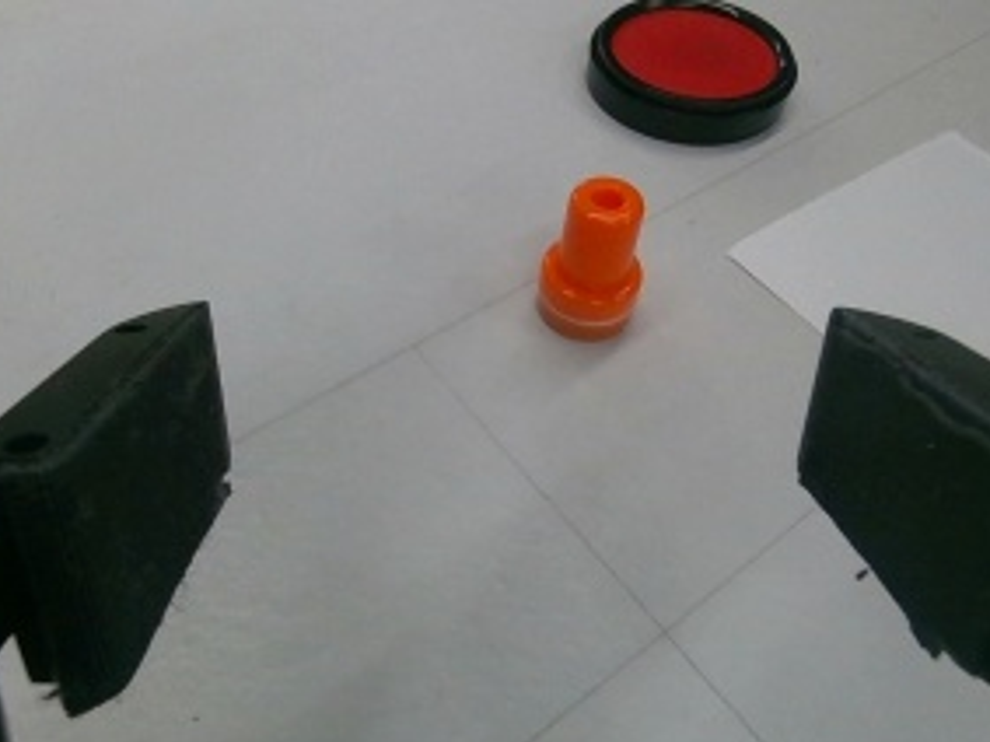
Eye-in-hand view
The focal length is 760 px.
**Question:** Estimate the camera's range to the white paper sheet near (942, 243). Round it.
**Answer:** Approximately 9 inches

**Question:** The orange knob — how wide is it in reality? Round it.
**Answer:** Approximately 1 inch

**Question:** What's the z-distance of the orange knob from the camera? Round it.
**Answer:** Approximately 7 inches

